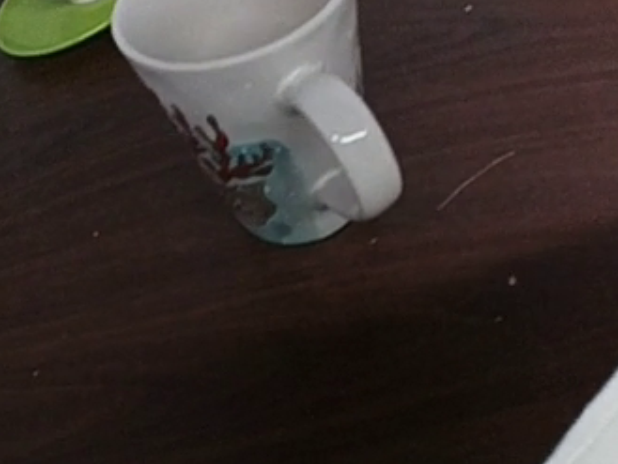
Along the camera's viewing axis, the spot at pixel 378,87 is 0.369 meters out.
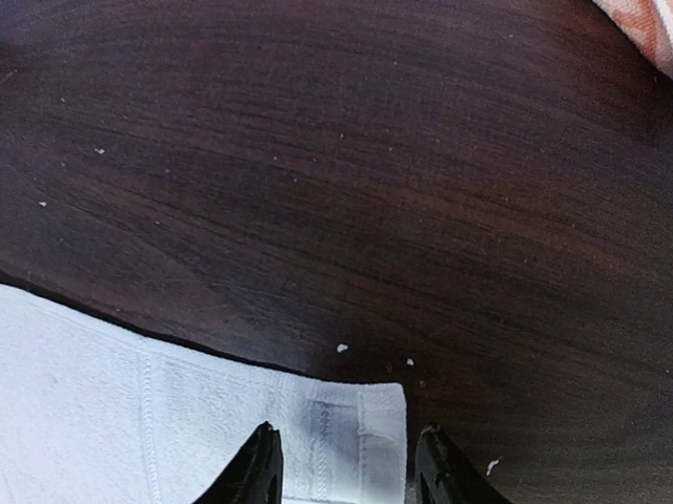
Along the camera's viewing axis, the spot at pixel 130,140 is 0.125 meters out.
